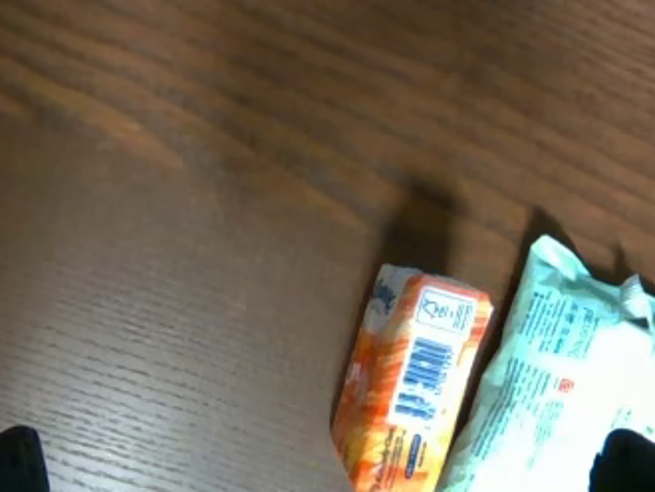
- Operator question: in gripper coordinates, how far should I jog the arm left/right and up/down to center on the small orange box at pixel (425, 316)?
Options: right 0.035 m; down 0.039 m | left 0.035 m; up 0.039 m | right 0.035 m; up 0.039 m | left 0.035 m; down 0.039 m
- right 0.035 m; down 0.039 m
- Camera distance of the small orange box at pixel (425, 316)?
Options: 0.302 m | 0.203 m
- 0.203 m
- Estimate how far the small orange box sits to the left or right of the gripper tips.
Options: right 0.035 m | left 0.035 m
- right 0.035 m
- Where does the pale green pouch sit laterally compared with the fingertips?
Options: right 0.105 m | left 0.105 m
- right 0.105 m
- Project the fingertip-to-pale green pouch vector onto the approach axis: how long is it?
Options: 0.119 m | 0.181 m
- 0.119 m
